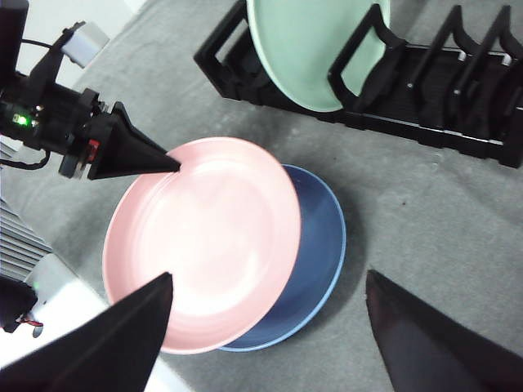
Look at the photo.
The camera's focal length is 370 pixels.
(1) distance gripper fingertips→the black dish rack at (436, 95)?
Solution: I estimate 34.2cm.
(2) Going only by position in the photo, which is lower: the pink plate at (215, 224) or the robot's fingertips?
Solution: The robot's fingertips are lower in the photo.
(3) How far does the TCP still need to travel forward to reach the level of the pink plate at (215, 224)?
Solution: Around 22.0cm to go.
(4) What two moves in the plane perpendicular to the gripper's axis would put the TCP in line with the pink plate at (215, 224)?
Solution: To line the gripper up with the pink plate at (215, 224) in its own frame, it should move 5.2cm left and 8.4cm down.
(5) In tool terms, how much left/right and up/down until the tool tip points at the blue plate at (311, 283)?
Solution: Translate 4.0cm right and 13.0cm down.
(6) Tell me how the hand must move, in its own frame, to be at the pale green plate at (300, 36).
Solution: Move the gripper 3.4cm right, 8.7cm up and 31.8cm forward.
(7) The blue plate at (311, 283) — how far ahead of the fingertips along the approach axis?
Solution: Approximately 18.6cm.
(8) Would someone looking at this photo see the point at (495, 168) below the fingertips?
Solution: No.
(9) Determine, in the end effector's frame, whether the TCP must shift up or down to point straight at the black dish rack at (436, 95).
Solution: In the gripper's frame, pointing straight at the black dish rack at (436, 95) requires the gripper to move up.
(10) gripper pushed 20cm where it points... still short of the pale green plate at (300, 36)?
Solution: yes
